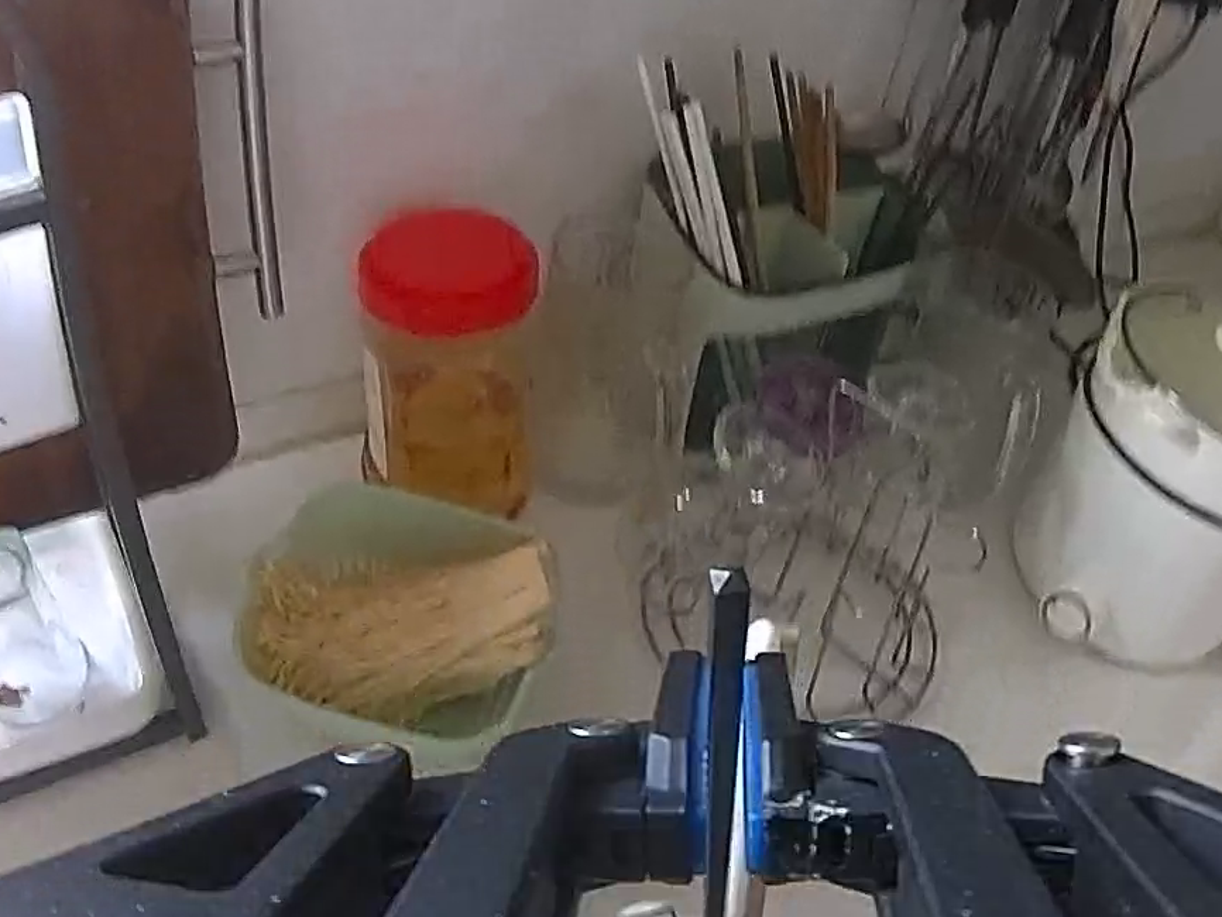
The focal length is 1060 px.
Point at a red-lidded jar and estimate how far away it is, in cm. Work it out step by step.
Position in the image: (448, 364)
Opposite edges: (366, 357), (526, 365)
Size in pixels = sqrt((526 - 366)^2 + (365 - 357)^2) = 160 px
Real size ≈ 8.1 cm
Depth = focal length * real size / size in pixels = 1060 * 8.1 / 160 = 53.7 cm
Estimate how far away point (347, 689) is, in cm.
43.7
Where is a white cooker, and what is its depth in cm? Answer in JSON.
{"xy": [1195, 505], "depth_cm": 52.6}
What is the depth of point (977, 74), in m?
0.656
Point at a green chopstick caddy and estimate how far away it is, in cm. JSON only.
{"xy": [786, 251], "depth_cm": 60.8}
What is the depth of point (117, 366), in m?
0.405
